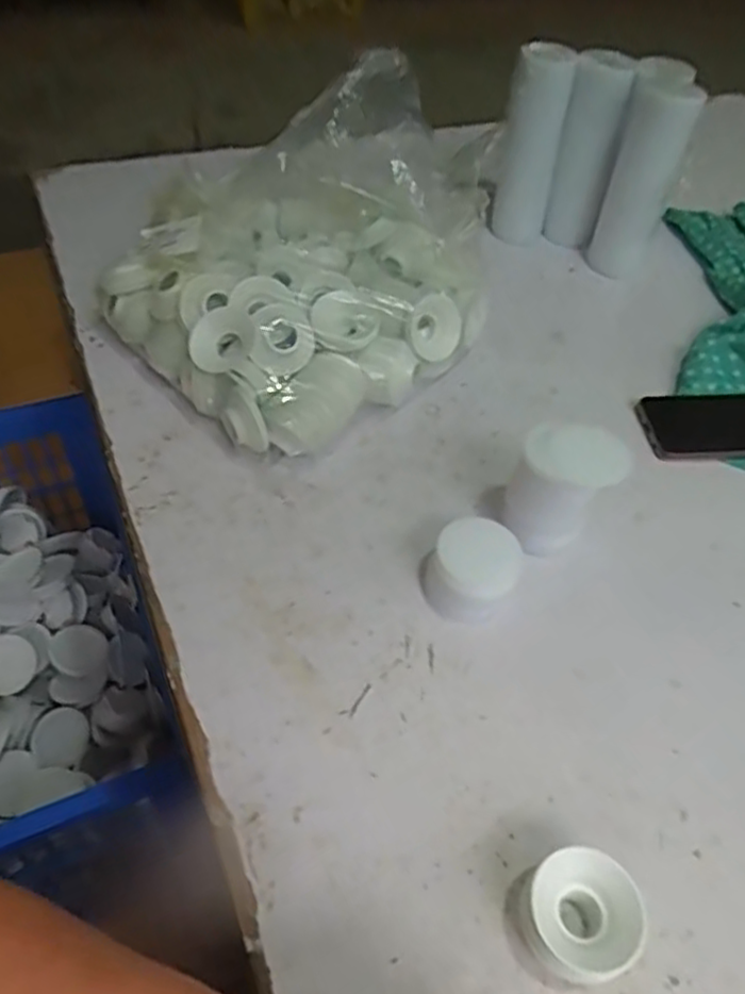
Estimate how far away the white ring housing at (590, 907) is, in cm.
38.1
